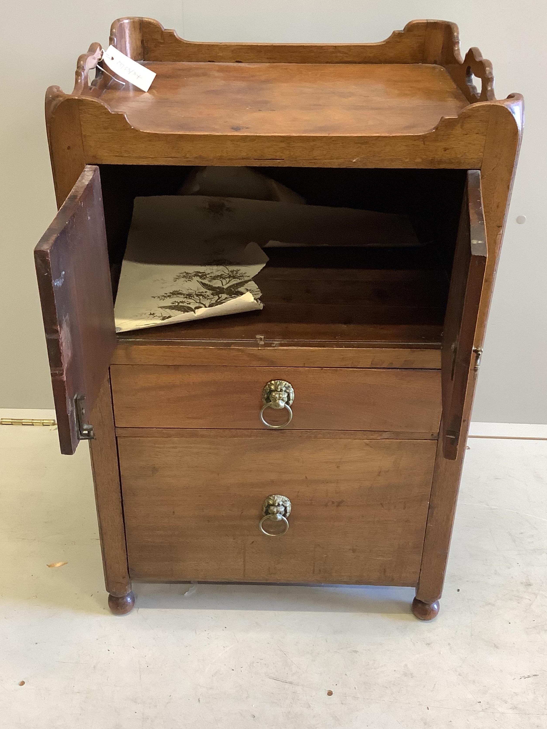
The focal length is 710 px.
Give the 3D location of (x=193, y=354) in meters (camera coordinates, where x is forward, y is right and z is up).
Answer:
(1.00, -0.11, 0.01)

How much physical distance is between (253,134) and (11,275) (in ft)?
2.86

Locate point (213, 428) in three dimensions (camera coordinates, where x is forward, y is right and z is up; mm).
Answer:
(1077, -90, -96)

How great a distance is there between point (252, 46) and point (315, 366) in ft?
1.89

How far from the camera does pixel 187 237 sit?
3.84 feet

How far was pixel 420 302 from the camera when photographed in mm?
1076

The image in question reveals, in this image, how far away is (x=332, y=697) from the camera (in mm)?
1115

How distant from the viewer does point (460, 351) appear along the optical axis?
821mm

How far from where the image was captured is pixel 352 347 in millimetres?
994

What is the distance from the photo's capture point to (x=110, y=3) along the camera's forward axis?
1.25 meters

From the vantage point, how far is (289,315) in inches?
41.2

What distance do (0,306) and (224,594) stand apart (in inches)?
31.2

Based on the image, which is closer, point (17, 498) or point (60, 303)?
point (60, 303)

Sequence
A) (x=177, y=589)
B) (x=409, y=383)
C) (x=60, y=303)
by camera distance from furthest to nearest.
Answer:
(x=177, y=589), (x=409, y=383), (x=60, y=303)

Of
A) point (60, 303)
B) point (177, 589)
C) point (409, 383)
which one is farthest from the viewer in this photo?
point (177, 589)

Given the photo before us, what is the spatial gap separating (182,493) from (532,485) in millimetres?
805

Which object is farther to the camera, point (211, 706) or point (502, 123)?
point (211, 706)

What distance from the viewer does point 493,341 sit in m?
1.58

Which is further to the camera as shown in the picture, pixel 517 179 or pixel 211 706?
pixel 517 179

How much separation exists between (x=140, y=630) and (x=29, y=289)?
2.49ft

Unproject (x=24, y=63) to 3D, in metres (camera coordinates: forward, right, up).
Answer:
(1.30, -0.46, 0.56)

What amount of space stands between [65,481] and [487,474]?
2.99ft

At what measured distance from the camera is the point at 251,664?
1.16 m
